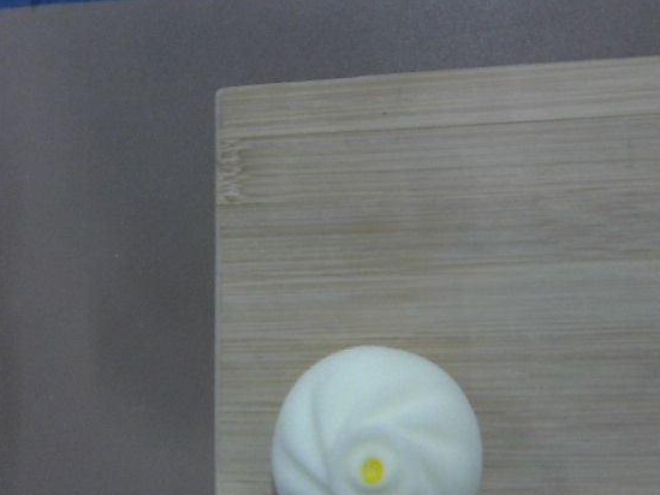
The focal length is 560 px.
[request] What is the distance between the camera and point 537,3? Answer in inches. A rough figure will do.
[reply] Roughly 8 in.
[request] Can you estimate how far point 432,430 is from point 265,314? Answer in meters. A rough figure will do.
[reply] About 0.07 m, straight-line.
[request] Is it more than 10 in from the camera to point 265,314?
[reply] Nope
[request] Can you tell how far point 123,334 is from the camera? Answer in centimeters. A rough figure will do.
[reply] About 20 cm from the camera.
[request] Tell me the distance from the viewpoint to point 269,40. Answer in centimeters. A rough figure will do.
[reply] Estimated at 21 cm.
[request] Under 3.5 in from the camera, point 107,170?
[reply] Nope
